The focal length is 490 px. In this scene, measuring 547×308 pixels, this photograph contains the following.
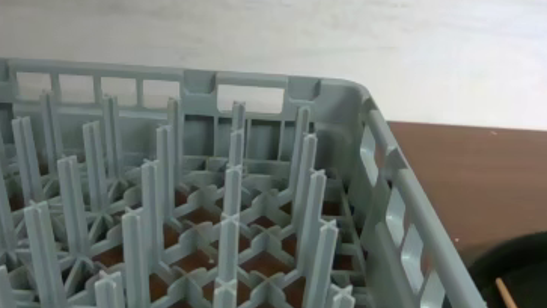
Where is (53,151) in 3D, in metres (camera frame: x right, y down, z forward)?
(-0.194, -0.002, 0.421)

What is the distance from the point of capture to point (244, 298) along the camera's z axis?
321 millimetres

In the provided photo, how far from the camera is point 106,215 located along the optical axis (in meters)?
0.380

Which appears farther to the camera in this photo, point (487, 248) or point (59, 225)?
point (487, 248)

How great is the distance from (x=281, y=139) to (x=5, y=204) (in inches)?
9.63

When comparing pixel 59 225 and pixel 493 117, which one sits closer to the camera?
pixel 59 225

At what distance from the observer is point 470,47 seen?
1.977 feet

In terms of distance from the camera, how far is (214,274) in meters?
0.336

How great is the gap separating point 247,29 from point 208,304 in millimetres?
365

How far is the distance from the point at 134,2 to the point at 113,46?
0.193 ft

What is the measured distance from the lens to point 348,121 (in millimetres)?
454

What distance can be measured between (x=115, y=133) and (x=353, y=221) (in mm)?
218

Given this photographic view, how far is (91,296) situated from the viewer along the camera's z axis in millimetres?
305

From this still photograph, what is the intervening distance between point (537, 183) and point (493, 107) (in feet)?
0.472

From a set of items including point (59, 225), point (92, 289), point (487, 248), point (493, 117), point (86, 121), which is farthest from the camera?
point (493, 117)

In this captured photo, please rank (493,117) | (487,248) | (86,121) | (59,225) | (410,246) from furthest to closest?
(493,117)
(86,121)
(487,248)
(59,225)
(410,246)

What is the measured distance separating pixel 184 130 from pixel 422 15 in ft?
1.029

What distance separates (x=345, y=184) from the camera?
45.0 centimetres

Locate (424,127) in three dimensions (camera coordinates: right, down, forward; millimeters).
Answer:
(189, -33, 630)

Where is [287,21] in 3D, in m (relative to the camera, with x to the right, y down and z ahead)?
(0.015, -0.153, 0.578)

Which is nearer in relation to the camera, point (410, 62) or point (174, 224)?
point (174, 224)

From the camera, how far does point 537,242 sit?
39.7 centimetres

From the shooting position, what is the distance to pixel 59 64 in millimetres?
442
